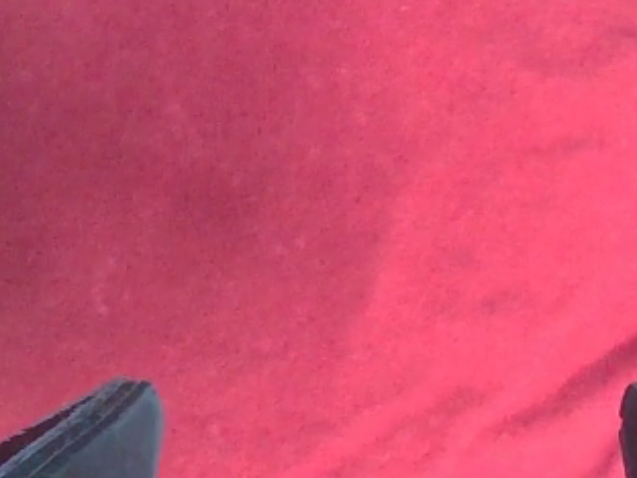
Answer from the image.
Which lies at the greater depth: the point at (x=327, y=364) or the point at (x=113, y=262)?

point at (x=327, y=364)

depth of the point at (x=1, y=182)
Report lengths in m.

0.173

How far off is the point at (x=268, y=460) from whoever took this picture in m?

0.211

